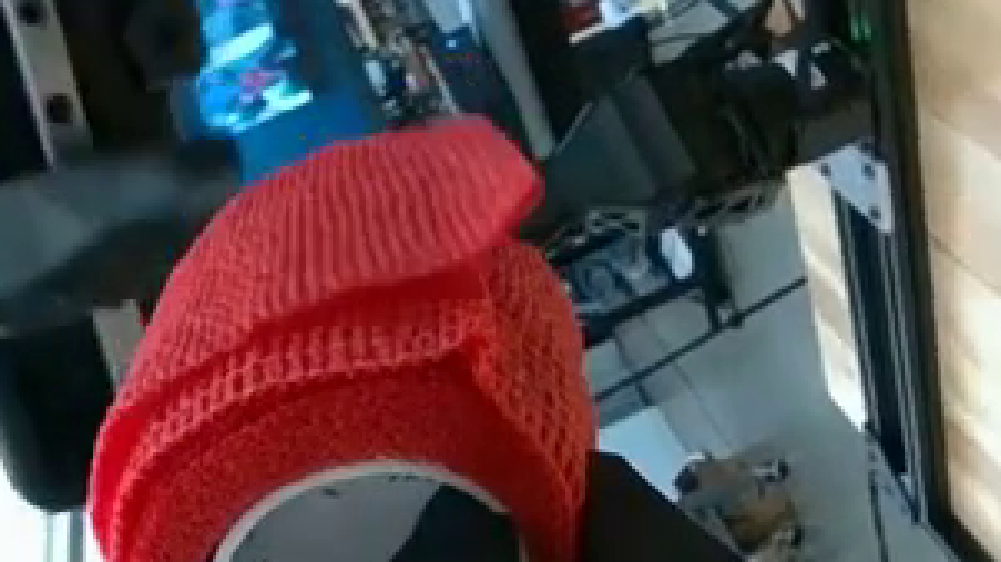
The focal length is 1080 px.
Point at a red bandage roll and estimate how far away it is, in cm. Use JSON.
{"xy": [354, 374], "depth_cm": 9.1}
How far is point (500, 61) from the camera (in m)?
1.023
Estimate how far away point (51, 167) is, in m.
0.220
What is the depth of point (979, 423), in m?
0.679
